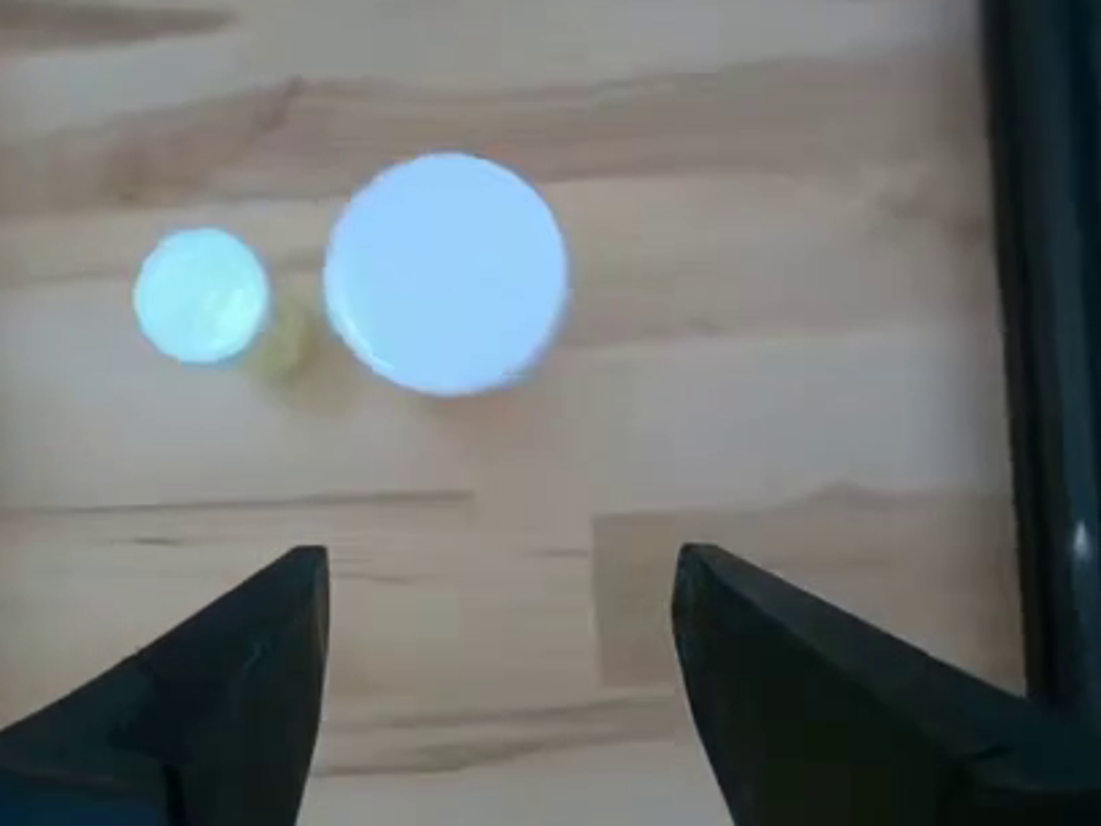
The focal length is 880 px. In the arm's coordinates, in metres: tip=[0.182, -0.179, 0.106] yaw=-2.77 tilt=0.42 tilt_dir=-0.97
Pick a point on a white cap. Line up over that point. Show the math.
White cap: pixel (449, 244)
Spot straight below the gripper: (512, 525)
Error right in the image ≈ -0.011 m
Error up in the image ≈ 0.056 m
Image right, in the arm's axes = (cos(yaw), sin(yaw)) = (cos(-2.77), sin(-2.77)) = (-0.932, -0.363)
Image up, in the arm's axes = (-sin(yaw), cos(yaw)) = (0.363, -0.932)
Move = error right * image right + error up * image up = -0.011 * (-0.932, -0.363) + 0.056 * (0.363, -0.932) = (0.031, -0.048) m
Target = tip + move = (0.182, -0.179) + (0.031, -0.048) = (0.213, -0.227) m
Length of the move = sqrt(0.031^2 + (-0.048)^2) = 0.057 m
Lined up already (within 0.02 m)? 0.057 >= 0.02, so no
